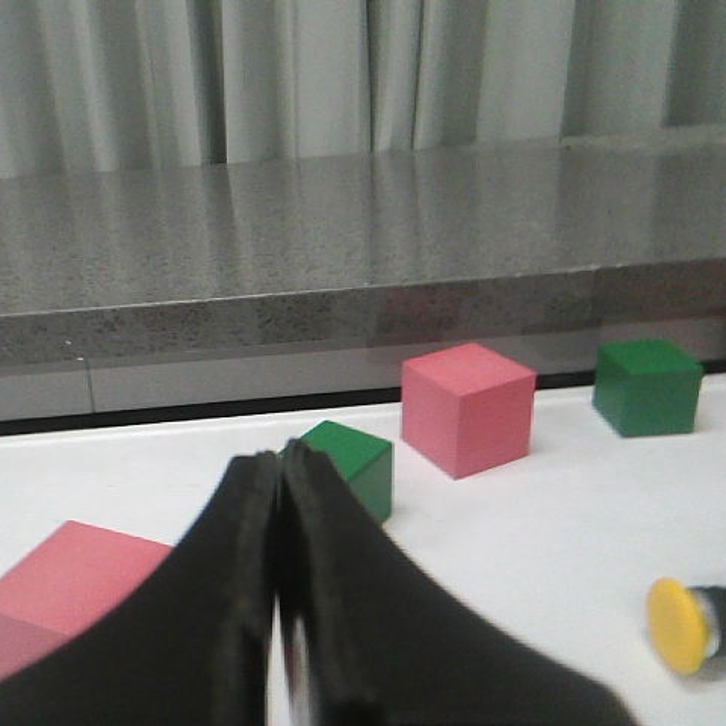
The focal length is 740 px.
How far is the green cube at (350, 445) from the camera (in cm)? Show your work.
Physical size ~ 5.5 cm
Opposite edges: (327, 420), (392, 491)
Size in pixels = sqrt((392 - 327)**2 + (491 - 420)**2) = 96 px
Distance from the camera = focal length * physical size / size in pixels = 740 * 5.5 / 96 = 42.4 cm
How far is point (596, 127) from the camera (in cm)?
112.2
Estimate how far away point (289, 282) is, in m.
0.53
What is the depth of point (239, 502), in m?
0.09
